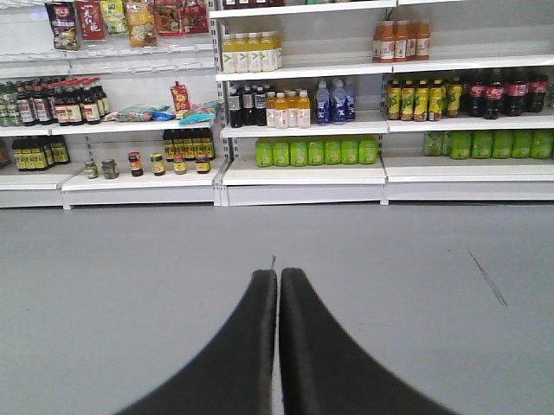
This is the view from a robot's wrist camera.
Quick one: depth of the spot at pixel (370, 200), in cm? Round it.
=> Its depth is about 230 centimetres.
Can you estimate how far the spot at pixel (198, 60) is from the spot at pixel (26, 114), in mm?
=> Somewhere around 1023 millimetres.
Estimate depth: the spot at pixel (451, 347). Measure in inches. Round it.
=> Estimated at 53 inches.
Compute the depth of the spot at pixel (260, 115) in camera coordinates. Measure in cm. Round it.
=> Estimated at 234 centimetres.
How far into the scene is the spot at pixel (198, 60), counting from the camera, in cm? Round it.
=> Looks like 251 centimetres.
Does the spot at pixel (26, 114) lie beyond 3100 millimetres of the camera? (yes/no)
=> No
